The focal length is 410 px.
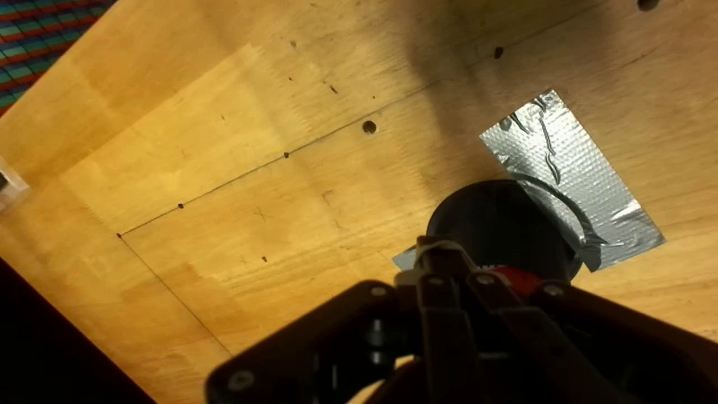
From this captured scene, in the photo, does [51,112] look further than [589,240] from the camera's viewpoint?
Yes

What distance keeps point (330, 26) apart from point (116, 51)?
16.5 centimetres

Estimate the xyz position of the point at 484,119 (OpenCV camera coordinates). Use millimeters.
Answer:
(75, -51, 248)

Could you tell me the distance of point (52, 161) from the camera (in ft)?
1.262

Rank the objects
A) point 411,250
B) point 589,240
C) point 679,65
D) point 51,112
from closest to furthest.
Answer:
1. point 679,65
2. point 589,240
3. point 411,250
4. point 51,112

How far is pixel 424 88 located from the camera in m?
0.248

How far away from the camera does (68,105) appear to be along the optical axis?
33.9 cm

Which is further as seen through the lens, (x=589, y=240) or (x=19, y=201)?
(x=19, y=201)

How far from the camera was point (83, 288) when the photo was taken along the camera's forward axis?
507 mm

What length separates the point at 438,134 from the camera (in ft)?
0.858

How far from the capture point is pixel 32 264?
50.9cm

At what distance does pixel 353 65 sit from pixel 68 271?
45.3cm

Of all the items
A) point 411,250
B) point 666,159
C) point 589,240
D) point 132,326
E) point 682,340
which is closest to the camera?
point 682,340

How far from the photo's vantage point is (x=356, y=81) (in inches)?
10.13

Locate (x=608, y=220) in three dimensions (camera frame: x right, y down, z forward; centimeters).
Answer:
(15.8, 1.1, 26.1)

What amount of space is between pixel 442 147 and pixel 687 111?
129 millimetres

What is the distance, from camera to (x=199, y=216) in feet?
1.212

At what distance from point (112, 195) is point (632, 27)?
1.374ft

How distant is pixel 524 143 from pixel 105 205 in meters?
0.380

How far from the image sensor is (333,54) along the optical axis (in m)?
0.252

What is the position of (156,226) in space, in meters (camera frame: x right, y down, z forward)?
(-0.195, 0.021, 0.395)

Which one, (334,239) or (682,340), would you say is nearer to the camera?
(682,340)

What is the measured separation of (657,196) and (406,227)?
6.22 inches
